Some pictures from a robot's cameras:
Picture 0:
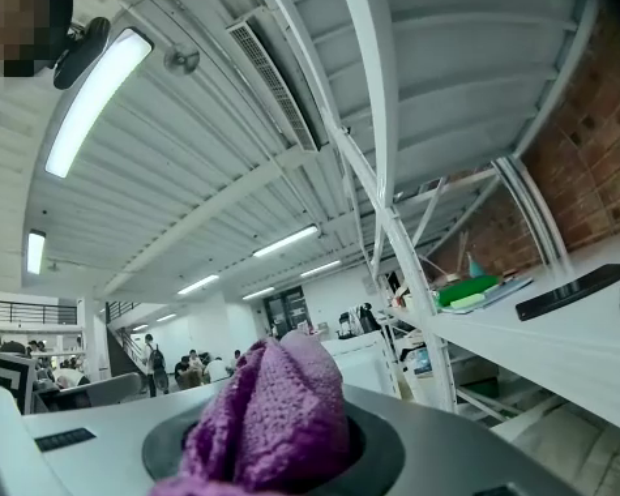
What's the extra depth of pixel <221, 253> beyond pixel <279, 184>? 1.16m
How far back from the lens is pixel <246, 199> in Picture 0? 2.65m
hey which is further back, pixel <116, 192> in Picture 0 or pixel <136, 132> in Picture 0 Pixel <116, 192> in Picture 0
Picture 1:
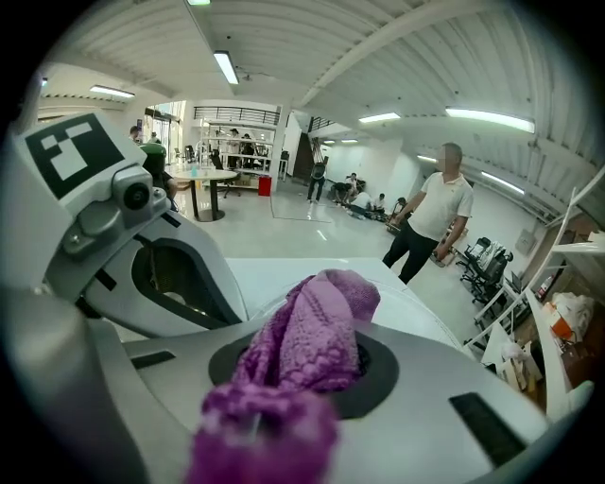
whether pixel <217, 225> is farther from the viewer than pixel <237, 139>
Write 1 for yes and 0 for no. 0
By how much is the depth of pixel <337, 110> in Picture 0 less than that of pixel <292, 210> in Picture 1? 2.58m
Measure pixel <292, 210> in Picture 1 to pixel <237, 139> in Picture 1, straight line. 2.73m
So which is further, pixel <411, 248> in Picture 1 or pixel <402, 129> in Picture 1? Pixel <402, 129> in Picture 1
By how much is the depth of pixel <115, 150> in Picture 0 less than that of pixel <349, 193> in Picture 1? 3.58m
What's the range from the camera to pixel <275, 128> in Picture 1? 3.44m
